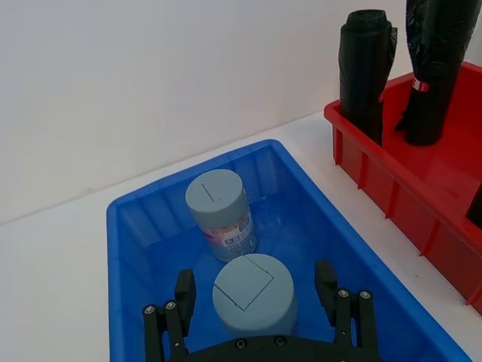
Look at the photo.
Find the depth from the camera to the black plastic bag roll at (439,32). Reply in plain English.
The black plastic bag roll at (439,32) sits about 266 millimetres away.
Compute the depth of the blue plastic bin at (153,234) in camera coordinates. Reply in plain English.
I'd estimate 303 millimetres.
